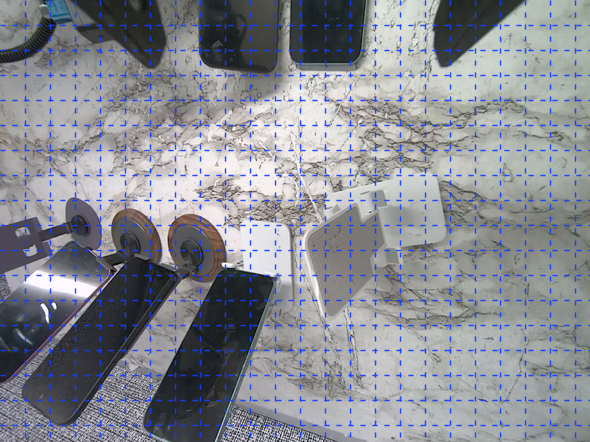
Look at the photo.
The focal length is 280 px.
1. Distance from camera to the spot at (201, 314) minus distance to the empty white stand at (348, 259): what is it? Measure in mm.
71 millimeters
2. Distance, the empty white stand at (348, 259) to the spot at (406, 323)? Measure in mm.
150 millimeters
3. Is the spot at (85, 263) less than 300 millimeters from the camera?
nope
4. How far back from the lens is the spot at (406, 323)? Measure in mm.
313 millimeters
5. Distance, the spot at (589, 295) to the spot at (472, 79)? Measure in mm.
204 millimeters
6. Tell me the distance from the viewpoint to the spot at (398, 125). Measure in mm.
256 millimeters
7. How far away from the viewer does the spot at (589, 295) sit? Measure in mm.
241 millimeters
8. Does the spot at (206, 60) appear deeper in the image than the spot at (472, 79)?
yep
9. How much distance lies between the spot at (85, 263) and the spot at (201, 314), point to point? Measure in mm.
188 millimeters
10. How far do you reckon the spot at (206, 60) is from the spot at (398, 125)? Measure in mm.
207 millimeters
